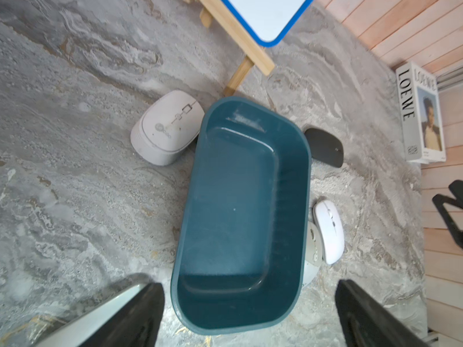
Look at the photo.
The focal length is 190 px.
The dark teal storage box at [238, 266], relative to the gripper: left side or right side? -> left
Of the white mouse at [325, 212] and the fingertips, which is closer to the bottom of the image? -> the fingertips
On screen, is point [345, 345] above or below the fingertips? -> below
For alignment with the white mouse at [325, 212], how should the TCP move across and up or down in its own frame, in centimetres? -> right by 13.5 centimetres and down by 12.8 centimetres
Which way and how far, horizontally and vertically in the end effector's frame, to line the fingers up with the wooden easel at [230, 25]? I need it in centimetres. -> left by 2.2 centimetres and up by 12.9 centimetres
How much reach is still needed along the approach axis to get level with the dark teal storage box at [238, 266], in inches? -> about 5.1 inches
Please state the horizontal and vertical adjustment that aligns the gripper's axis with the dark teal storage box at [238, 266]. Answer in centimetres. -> left by 1.8 centimetres and down by 14.4 centimetres
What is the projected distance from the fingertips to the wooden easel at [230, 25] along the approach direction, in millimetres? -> about 196 millimetres
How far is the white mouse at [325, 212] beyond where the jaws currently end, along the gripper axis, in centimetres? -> about 22.6 centimetres
